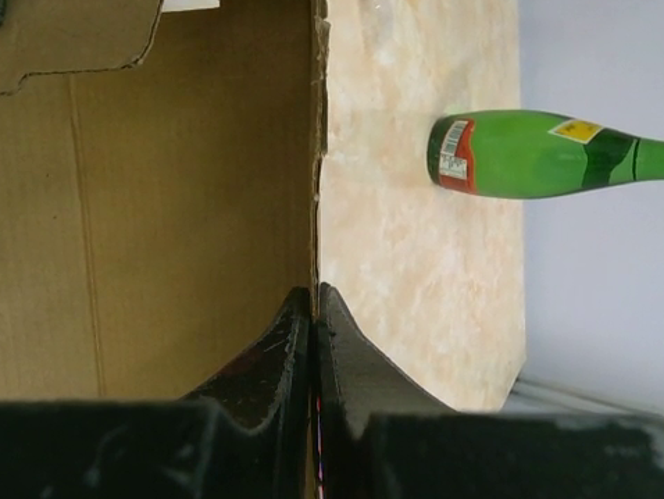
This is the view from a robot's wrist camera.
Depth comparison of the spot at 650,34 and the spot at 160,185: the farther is the spot at 650,34.
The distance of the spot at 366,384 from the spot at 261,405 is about two centimetres.
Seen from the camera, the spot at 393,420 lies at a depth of three centimetres.
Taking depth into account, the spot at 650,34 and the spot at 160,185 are fifty-three centimetres apart.
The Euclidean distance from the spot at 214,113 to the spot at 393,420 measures sixteen centimetres.
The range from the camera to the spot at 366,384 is eight centimetres.
